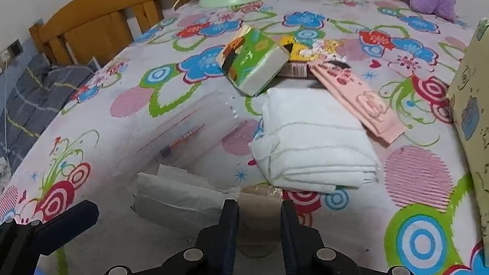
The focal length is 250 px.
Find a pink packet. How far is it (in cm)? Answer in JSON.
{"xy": [356, 103], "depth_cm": 16.8}
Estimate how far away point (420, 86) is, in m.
0.21
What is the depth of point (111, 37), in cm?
72.3
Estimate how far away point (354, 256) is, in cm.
11.7
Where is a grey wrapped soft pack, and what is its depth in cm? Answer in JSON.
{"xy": [179, 198], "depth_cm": 12.2}
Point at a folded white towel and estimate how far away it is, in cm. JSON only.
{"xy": [314, 141], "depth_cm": 14.1}
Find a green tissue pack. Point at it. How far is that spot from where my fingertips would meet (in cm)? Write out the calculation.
Where the fingertips would meet: pixel (260, 213), depth ≈ 12.9 cm
Green tissue pack: pixel (255, 63), depth ≈ 20.4 cm
Forward = object depth − fingertip depth = 20.4 − 12.9 = 7.5 cm
Right of the fingertips ≈ -0.3 cm
Down from the fingertips ≈ -10.7 cm
Straight-line distance = √(forward² + right² + down²) = √(7.5² + (-0.3)² + (-10.7)²) = 13.1 cm
